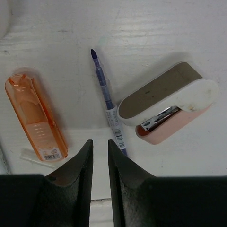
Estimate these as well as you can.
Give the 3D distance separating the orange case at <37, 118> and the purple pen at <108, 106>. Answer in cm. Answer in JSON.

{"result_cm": 5.3}

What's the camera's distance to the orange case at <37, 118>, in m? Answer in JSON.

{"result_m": 0.134}

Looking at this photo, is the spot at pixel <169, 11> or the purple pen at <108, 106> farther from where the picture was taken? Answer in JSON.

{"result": "purple pen at <108, 106>"}

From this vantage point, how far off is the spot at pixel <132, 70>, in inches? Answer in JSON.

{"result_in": 5.2}

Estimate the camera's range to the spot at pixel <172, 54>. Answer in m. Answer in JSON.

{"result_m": 0.130}

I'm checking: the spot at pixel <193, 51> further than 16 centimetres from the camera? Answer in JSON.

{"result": false}

